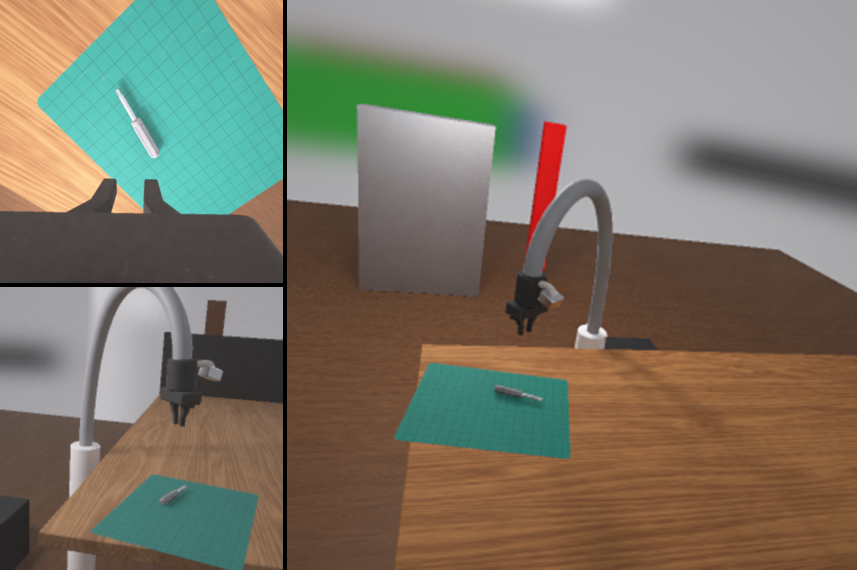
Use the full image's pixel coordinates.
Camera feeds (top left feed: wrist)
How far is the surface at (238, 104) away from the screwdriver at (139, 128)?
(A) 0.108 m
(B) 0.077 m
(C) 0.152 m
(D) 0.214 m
C
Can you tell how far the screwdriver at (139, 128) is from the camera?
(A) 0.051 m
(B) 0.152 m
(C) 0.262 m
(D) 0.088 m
C
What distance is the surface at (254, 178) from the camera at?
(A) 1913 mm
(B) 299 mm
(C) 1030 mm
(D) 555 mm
B
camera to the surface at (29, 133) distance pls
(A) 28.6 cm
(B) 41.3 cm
A
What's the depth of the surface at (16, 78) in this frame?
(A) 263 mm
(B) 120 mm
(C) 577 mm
A
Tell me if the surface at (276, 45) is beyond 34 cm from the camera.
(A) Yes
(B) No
B
